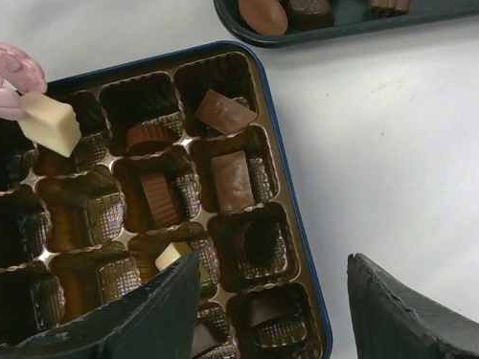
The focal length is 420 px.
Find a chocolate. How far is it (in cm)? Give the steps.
Pixel: (229, 117)
Edges: (217, 129), (233, 101)
Size in the image = sqrt((233 - 217)^2 + (129 - 101)^2) = 32 px
Physical size ≈ 2.0 cm
Distance = focal length * physical size / size in the image = 420 * 2.0 / 32 = 26.2 cm
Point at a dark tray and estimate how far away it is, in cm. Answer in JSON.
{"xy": [444, 2], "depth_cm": 28.3}
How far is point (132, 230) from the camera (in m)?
0.225
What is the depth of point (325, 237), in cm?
26.2
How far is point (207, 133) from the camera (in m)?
0.250
